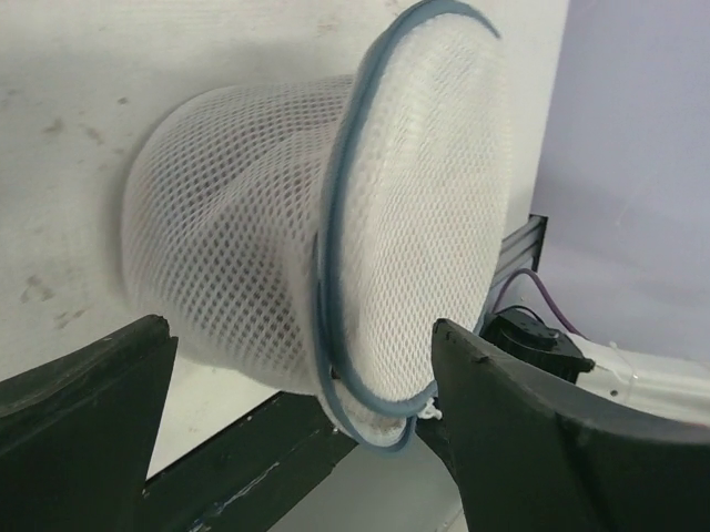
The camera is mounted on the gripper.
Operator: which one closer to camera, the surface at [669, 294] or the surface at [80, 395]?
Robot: the surface at [80, 395]
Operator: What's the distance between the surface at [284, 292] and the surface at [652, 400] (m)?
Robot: 0.437 m
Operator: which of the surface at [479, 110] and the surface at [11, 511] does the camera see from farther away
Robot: the surface at [479, 110]
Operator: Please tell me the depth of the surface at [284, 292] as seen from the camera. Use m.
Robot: 0.167 m
